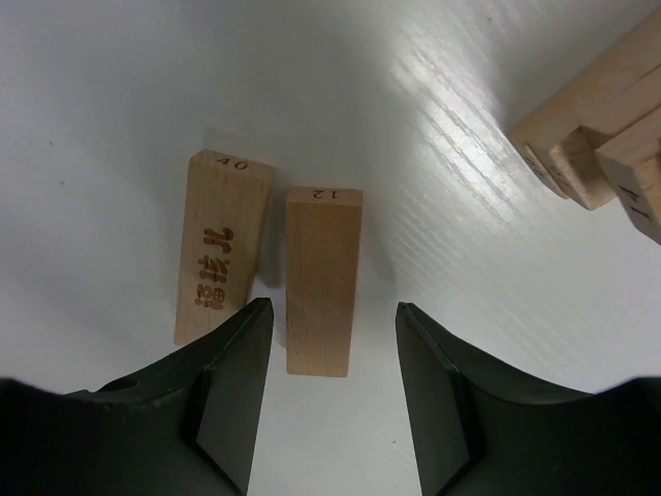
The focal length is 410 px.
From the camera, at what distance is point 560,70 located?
122mm

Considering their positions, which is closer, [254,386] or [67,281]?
[254,386]

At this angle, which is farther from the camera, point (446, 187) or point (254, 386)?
point (446, 187)

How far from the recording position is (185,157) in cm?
13.6

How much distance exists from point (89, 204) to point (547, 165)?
0.151 m

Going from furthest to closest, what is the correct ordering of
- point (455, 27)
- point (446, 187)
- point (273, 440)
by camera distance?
point (273, 440)
point (446, 187)
point (455, 27)

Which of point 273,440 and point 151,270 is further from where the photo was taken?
point 273,440

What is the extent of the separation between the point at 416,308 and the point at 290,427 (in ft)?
0.346

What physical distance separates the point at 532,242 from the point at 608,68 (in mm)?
61

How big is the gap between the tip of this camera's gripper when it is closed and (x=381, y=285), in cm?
2.4

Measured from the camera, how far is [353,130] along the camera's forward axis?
0.429 ft

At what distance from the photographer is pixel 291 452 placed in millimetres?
206

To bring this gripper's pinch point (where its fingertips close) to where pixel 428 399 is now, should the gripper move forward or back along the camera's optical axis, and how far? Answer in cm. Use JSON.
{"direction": "back", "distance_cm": 5.5}

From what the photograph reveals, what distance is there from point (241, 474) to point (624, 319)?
0.519ft

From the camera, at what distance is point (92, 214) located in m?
0.145

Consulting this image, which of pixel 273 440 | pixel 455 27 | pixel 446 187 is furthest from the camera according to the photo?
pixel 273 440

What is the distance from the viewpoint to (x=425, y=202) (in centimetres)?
14.2

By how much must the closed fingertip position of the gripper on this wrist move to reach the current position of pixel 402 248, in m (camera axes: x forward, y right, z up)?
(0.002, 0.027, 0.023)

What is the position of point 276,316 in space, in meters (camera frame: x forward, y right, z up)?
(0.166, -0.025, -0.026)

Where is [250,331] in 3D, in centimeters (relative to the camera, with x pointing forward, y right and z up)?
(11.2, -2.4, -2.2)

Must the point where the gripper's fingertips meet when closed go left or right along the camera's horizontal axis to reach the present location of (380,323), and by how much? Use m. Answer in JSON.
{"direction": "right", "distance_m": 0.020}

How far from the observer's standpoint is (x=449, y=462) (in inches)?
3.03

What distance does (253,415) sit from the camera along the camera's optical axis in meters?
0.116

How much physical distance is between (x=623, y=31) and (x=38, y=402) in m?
0.157

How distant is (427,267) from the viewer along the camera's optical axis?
154 millimetres

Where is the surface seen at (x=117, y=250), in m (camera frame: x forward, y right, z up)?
(0.152, -0.083, 0.001)

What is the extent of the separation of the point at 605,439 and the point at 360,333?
0.133 metres
